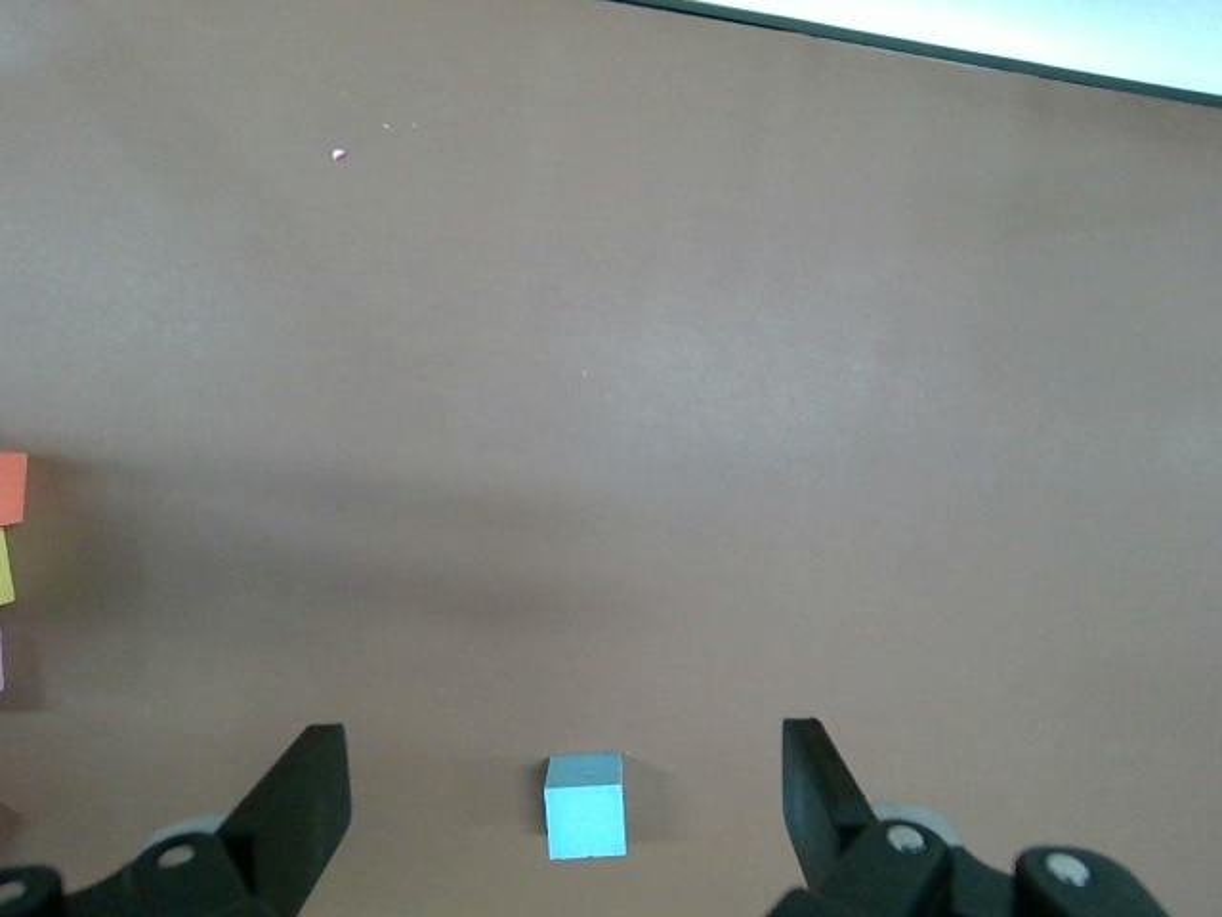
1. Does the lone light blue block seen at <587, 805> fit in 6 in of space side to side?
yes
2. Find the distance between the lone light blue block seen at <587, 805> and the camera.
I'd say 57.6 cm.
